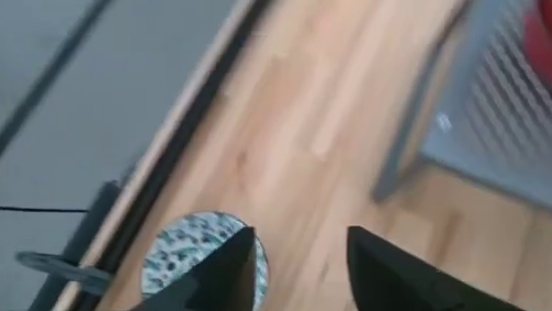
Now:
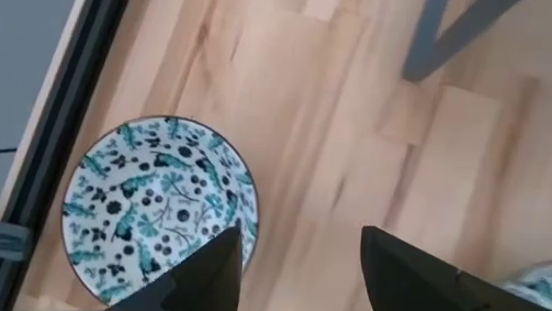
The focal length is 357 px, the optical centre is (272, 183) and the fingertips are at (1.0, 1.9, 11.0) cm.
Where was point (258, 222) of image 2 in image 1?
[267, 287]
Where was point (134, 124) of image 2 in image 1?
[195, 214]
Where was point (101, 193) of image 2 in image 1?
[166, 256]
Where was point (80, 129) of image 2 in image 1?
[151, 210]
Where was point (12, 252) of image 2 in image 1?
[96, 288]
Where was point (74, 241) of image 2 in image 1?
[147, 285]
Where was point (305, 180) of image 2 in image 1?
[301, 261]
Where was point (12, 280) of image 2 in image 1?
[91, 308]
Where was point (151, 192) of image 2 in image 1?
[196, 259]
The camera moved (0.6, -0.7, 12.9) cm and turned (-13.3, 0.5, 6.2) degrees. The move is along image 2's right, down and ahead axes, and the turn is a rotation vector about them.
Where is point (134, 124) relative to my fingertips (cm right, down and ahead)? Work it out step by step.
In image 1: (195, 214)
Lens distortion: small
Without the rotation = (195, 214) rotated by (13.3, -0.5, -6.2) degrees = (191, 139)
Shift in x = 191 - 134 = 57 px
Pixels from centre = 191 - 272 = -81 px
Depth = (focal length · move right - pixels from centre · move ahead) / shift = (357 · 0.6 - (-81) · 12.9) / 57 = (214.2 - (-1044.9)) / 57 = 1259.1 / 57 = 22.1 cm
Right of the camera = (x - centre x) · depth / focal length = (134 - 272) · 22.1 / 357 = -8.5 cm
Down from the camera = (y - centre y) · depth / focal length = (124 - 183) · 22.1 / 357 = -3.7 cm
From the fingertips = (right, down, depth) - fingertips = (-8.5, -3.7, 22.1) - (1.0, 1.9, 11.0) = (-9.5, -5.6, 11.1) cm
If I closed now, would that point be between the fingertips? no
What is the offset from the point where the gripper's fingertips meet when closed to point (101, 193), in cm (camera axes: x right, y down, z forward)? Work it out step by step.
In image 1: (166, 256)
Lens distortion: small
Without the rotation = (166, 256) rotated by (13.3, -0.5, -6.2) degrees = (169, 183)
Shift in x = 169 - 101 = 68 px
Pixels from centre = 169 - 272 = -103 px
Depth = (focal length · move right - pixels from centre · move ahead) / shift = (357 · 0.6 - (-103) · 12.9) / 68 = (214.2 - (-1328.7)) / 68 = 1542.9 / 68 = 22.7 cm
Right of the camera = (x - centre x) · depth / focal length = (101 - 272) · 22.7 / 357 = -10.9 cm
Down from the camera = (y - centre y) · depth / focal length = (193 - 183) · 22.7 / 357 = 0.6 cm
From the fingertips = (right, down, depth) - fingertips = (-10.9, 0.6, 22.7) - (1.0, 1.9, 11.0) = (-11.9, -1.3, 11.7) cm
If I closed now, would that point be between the fingertips? no
